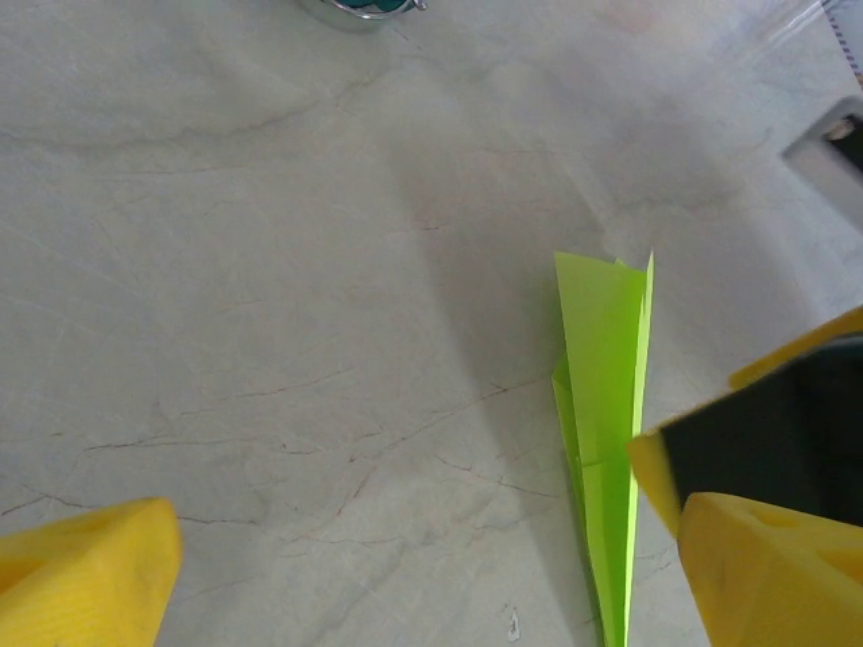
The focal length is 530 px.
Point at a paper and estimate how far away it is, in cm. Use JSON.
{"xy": [598, 380], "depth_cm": 25.1}
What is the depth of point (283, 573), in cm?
17.0
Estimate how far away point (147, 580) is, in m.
0.085
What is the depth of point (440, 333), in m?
0.227
